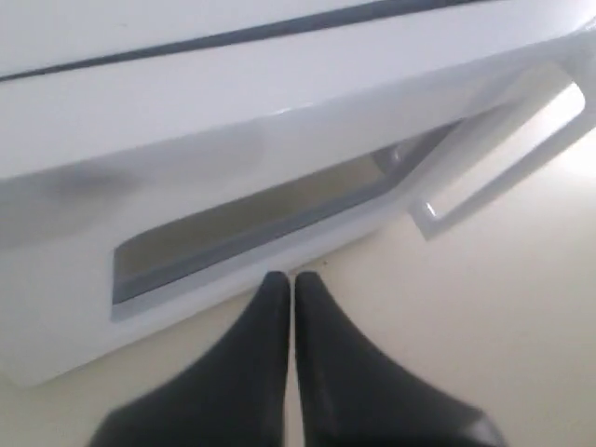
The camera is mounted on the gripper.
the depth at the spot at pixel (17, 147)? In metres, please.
0.102 metres.
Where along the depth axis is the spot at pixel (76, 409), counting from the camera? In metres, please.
0.305 metres.
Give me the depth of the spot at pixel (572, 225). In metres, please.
0.535 metres.
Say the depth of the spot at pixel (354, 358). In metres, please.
0.073 metres.
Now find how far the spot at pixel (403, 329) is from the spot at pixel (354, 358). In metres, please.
0.355 metres.
